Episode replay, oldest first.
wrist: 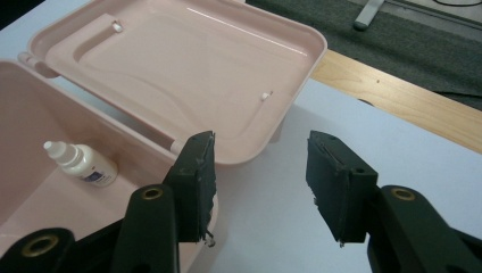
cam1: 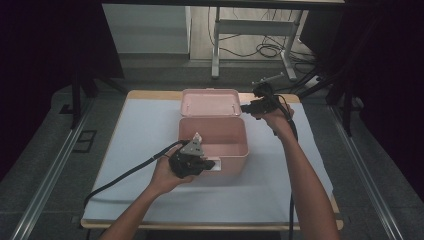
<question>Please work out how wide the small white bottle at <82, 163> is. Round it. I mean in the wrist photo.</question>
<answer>Roughly 3 centimetres.</answer>
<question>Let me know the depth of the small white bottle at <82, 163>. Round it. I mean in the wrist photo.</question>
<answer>Roughly 22 centimetres.</answer>
